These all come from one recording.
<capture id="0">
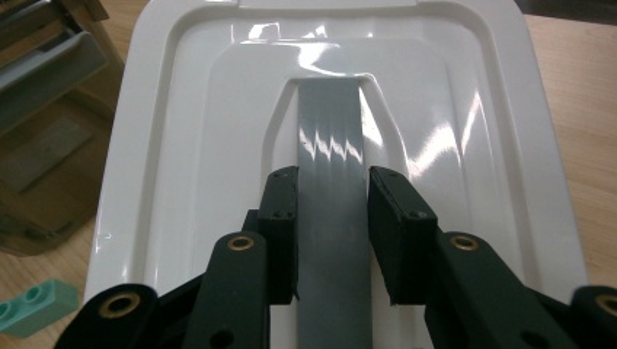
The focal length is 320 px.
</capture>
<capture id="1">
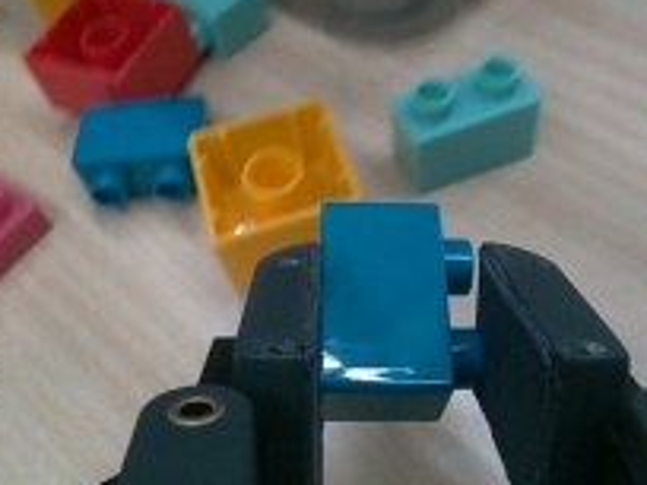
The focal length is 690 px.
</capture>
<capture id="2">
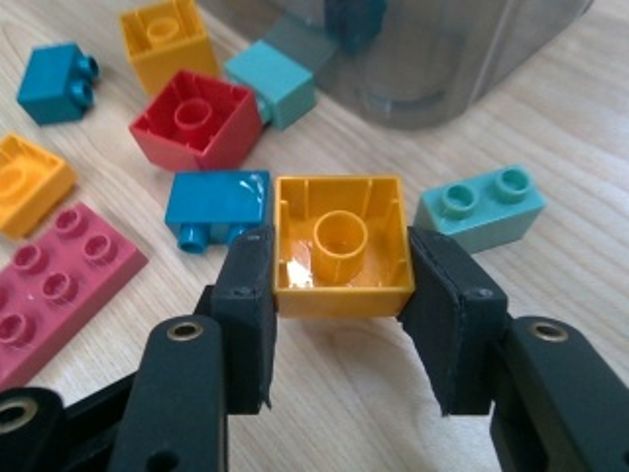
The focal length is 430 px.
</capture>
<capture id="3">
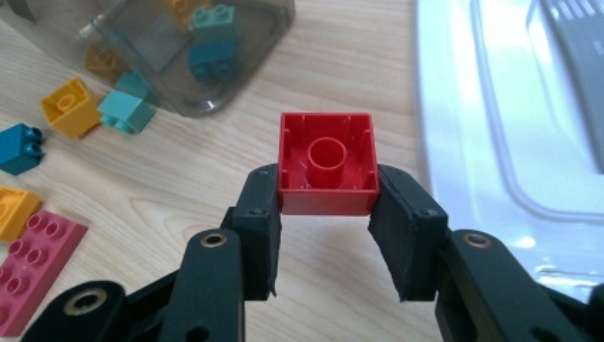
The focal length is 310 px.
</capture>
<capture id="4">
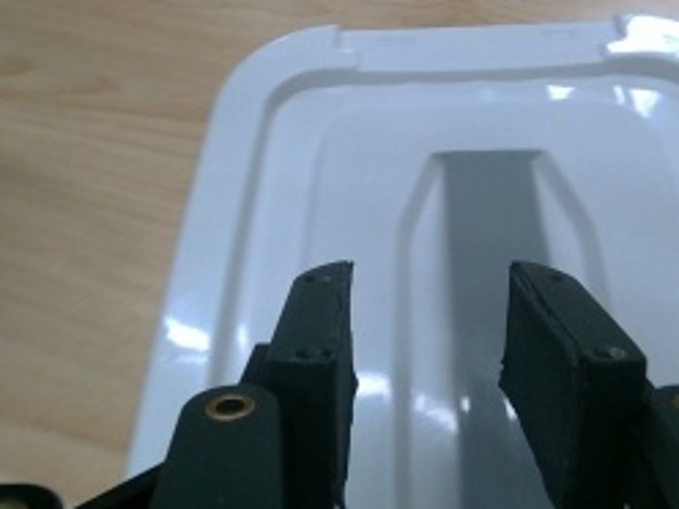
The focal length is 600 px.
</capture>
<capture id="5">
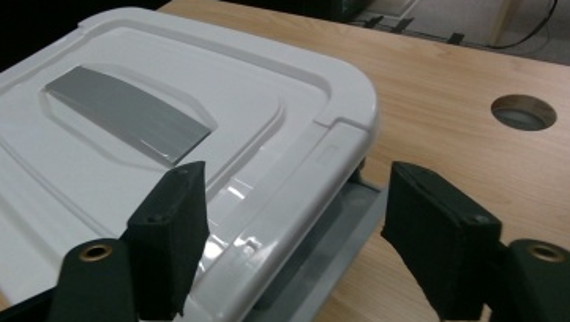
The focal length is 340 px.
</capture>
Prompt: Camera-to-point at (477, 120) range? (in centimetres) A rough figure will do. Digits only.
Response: 32

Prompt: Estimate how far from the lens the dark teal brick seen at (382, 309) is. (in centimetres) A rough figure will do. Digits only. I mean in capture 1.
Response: 9

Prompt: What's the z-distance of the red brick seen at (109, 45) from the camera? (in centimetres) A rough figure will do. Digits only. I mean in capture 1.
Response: 19

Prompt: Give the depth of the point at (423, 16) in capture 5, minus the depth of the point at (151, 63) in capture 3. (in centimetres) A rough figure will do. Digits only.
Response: 154

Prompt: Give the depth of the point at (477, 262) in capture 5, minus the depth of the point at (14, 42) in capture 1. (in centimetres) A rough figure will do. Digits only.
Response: -15

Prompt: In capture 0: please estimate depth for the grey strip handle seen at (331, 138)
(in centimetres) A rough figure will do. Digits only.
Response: 11

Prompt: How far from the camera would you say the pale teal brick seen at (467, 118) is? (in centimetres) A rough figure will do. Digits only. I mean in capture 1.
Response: 15

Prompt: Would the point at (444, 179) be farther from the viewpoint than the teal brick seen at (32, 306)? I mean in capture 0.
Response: Nope.

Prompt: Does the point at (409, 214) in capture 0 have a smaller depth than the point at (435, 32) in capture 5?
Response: Yep.

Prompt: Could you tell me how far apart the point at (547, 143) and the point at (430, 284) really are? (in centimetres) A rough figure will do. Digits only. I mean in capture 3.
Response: 13

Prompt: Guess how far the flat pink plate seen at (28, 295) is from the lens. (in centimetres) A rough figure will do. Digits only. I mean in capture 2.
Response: 13

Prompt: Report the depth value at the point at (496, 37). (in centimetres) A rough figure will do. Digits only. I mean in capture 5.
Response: 145

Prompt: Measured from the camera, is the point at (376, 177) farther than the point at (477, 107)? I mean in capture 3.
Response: Nope.

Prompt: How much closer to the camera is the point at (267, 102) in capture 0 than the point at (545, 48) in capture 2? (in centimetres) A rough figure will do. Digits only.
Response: 3

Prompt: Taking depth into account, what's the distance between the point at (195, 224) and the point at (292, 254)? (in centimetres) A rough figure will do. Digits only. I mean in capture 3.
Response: 6

